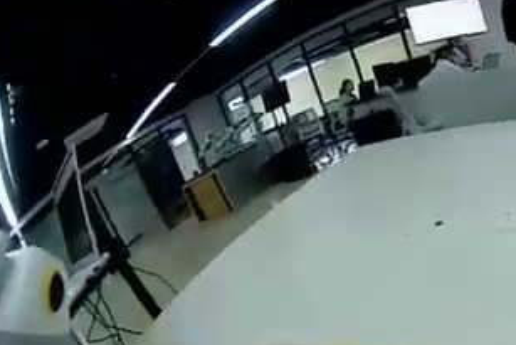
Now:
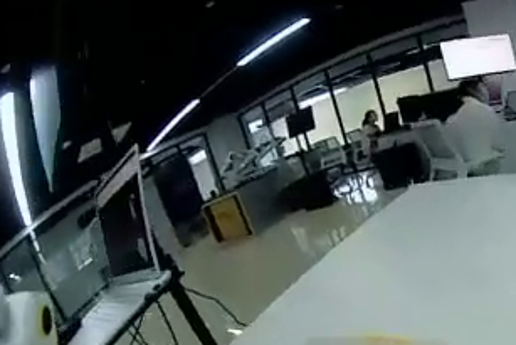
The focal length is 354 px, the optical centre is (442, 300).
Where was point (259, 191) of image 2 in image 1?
[239, 167]
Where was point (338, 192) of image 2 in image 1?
[318, 163]
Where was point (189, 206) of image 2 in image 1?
[171, 188]
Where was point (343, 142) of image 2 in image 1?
[322, 113]
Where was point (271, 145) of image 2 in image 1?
[248, 121]
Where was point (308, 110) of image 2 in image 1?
[283, 84]
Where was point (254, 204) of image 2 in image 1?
[234, 181]
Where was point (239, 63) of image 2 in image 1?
[212, 43]
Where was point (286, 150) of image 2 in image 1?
[264, 125]
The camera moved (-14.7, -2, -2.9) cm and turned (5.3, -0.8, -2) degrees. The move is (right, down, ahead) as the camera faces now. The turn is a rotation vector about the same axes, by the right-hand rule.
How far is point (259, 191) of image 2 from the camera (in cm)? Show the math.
In image 1: (239, 167)
Lens distortion: too large to triangulate
Depth by eye ~ 422.6 cm
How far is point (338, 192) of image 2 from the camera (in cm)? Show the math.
In image 1: (318, 163)
Lens distortion: too large to triangulate
Depth by eye ~ 466.1 cm
